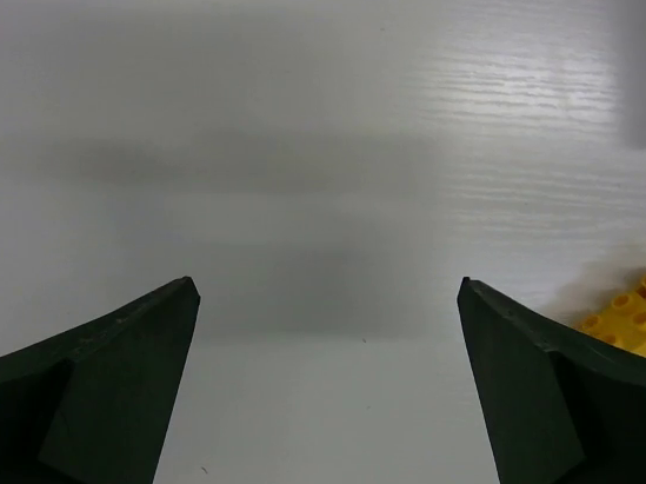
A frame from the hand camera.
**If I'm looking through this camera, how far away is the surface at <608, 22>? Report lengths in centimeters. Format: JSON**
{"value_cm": 17.1}

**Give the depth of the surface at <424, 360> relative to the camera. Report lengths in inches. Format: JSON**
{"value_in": 8.9}

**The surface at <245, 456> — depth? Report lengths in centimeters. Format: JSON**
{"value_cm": 25.7}

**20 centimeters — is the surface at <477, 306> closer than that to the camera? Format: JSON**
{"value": true}

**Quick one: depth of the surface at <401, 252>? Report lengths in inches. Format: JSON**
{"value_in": 8.3}

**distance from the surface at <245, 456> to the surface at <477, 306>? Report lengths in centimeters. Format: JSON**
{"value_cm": 18.5}

